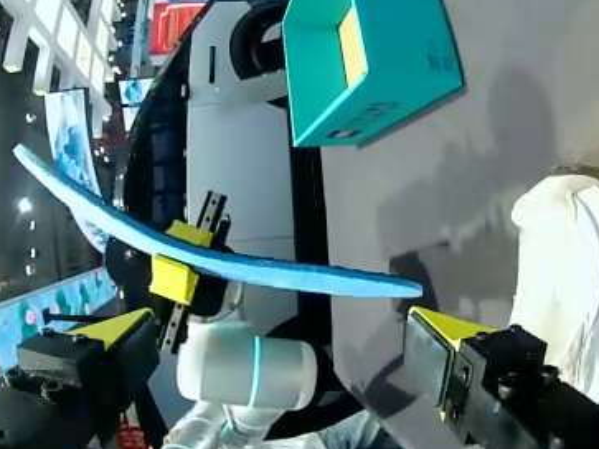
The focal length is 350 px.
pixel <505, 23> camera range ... 285 mm
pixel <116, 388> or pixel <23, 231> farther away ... pixel <23, 231>
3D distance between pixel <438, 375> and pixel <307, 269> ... 94 mm
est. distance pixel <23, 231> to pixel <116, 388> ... 7389 mm
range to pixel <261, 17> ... 2582 mm
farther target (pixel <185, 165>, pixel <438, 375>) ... pixel <185, 165>
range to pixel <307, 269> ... 173 mm
